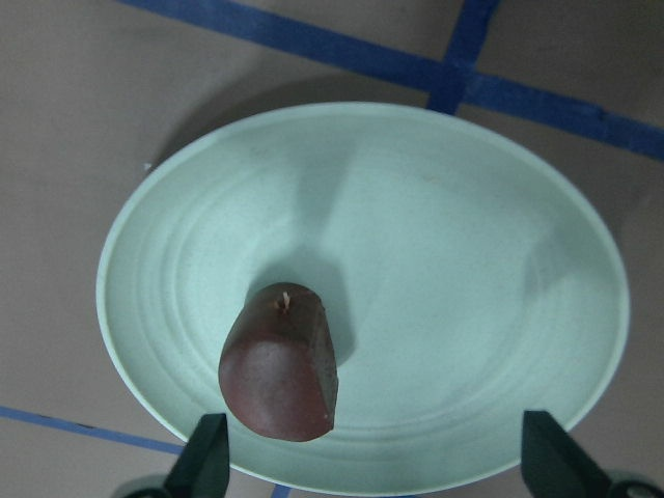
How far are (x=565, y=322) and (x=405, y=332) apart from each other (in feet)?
0.211

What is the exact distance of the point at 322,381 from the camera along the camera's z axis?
0.600 ft

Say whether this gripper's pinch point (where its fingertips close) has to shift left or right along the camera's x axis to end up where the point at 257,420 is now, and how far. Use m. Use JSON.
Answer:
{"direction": "left", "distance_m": 0.043}

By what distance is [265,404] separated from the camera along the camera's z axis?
182 millimetres

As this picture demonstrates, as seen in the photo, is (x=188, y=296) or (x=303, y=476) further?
(x=303, y=476)

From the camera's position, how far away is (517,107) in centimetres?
15.7

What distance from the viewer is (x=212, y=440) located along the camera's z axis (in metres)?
0.128

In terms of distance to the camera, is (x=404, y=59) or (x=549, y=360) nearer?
(x=404, y=59)

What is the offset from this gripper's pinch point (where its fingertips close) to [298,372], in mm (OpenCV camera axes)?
(-26, -13, 13)

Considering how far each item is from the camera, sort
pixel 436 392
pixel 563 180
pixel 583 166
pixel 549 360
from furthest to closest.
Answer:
pixel 436 392 → pixel 549 360 → pixel 583 166 → pixel 563 180

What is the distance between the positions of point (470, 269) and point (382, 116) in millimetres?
82

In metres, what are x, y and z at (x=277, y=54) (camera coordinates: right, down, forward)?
(-0.019, -0.061, 0.152)

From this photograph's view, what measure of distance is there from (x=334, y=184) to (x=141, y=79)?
0.073 m

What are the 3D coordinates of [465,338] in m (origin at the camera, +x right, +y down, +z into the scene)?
(0.056, 0.040, 0.209)

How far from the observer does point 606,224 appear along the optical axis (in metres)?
0.179

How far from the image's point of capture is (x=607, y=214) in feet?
0.581

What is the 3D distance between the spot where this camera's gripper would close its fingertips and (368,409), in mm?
81

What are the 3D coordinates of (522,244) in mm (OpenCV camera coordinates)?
(69, -1, 179)

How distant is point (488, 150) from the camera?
0.143 metres

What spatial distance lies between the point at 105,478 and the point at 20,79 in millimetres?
247

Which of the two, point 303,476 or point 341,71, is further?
point 303,476

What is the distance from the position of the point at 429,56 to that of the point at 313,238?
76mm

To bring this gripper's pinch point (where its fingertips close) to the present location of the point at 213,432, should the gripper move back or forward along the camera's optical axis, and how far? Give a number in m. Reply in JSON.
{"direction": "back", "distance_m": 0.029}

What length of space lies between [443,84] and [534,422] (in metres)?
0.106

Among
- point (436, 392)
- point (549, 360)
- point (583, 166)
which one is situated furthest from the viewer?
point (436, 392)

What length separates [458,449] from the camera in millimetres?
233

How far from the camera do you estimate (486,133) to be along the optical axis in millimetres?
134
